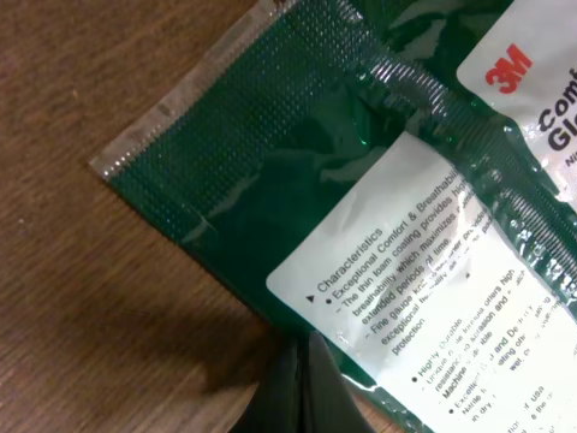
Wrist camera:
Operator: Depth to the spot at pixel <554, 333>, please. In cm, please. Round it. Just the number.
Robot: 11
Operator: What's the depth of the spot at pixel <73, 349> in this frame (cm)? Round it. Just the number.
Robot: 9
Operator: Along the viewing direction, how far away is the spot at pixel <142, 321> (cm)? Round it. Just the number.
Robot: 9
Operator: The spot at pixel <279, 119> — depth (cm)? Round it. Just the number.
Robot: 10
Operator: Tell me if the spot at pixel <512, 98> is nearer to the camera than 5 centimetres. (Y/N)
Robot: N
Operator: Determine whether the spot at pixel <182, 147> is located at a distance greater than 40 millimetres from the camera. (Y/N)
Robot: Y
